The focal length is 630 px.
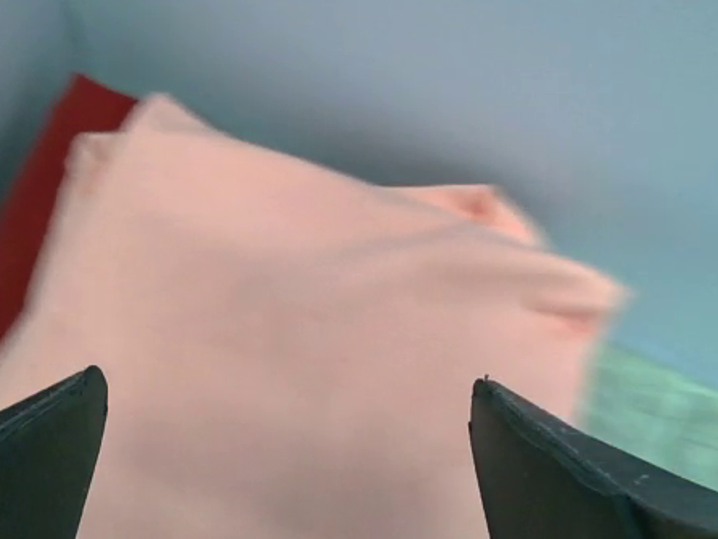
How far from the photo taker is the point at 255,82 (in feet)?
1.03

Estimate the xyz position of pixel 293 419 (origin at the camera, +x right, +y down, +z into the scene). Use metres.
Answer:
(-0.028, 0.065, 0.268)

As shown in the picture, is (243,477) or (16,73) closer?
(243,477)

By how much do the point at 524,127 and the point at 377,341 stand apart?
0.365 ft

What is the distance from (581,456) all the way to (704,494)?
0.056 feet

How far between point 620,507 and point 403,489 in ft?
0.66

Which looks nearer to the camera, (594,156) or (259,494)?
(259,494)

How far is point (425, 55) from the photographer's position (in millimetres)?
261

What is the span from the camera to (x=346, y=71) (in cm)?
28.5

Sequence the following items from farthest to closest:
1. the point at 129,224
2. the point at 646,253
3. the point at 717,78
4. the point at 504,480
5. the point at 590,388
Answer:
the point at 590,388 > the point at 646,253 > the point at 129,224 > the point at 717,78 > the point at 504,480

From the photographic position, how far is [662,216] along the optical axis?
0.29 meters

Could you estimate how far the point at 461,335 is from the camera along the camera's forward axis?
293 millimetres

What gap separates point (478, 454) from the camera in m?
0.14

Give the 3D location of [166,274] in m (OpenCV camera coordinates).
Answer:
(-0.086, 0.002, 0.275)

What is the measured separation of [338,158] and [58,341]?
0.17 metres

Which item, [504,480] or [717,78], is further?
[717,78]

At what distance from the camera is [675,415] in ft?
1.30

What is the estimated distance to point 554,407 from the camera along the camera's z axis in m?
0.28

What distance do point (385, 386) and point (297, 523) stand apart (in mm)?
70

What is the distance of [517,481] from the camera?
11.5 centimetres

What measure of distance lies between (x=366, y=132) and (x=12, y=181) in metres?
0.18

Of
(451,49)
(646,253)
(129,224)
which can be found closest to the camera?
(451,49)

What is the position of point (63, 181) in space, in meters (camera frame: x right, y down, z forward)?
(-0.135, -0.040, 0.281)
